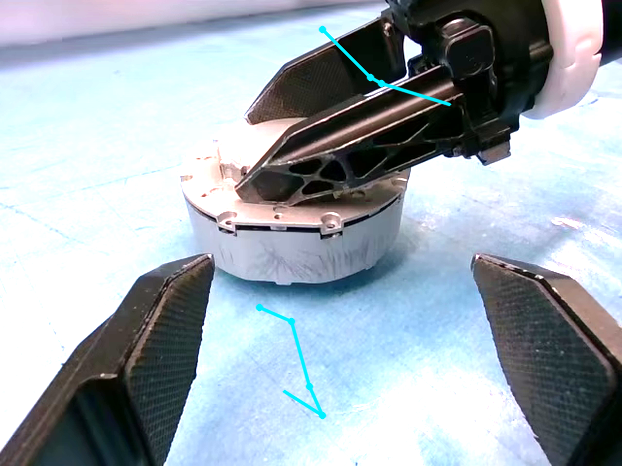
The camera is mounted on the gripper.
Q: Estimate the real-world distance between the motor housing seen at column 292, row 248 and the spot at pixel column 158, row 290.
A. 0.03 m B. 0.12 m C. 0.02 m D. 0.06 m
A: D
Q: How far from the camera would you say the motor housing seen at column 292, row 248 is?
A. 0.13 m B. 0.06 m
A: A
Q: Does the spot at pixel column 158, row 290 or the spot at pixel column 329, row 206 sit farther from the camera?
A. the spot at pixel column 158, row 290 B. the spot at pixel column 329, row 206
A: B
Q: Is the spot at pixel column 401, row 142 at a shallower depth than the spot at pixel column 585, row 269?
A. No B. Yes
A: B
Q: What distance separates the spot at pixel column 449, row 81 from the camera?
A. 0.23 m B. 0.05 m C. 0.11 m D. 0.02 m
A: C
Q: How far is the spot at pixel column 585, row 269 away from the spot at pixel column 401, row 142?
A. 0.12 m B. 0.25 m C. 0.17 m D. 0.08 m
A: A
